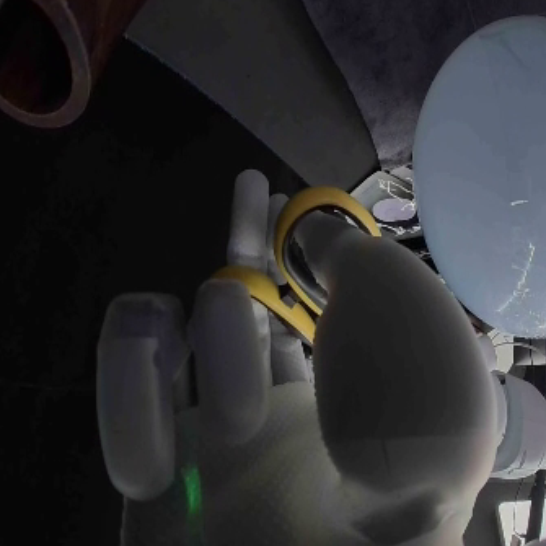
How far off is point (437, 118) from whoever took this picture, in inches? 4 in
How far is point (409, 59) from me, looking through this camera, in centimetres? 13 cm
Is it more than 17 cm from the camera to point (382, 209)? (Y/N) Y
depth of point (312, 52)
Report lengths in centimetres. 16 cm
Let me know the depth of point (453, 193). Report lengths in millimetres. 90 mm
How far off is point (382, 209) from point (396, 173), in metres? 0.10 m
